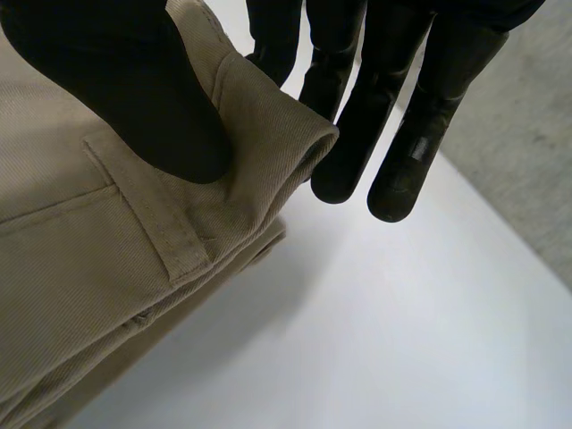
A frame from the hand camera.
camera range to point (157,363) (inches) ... 5
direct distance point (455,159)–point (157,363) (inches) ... 21
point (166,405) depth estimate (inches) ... 5
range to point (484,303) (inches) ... 13
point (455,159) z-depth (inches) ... 22
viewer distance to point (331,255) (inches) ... 9
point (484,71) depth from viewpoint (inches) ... 19
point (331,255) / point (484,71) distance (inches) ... 17
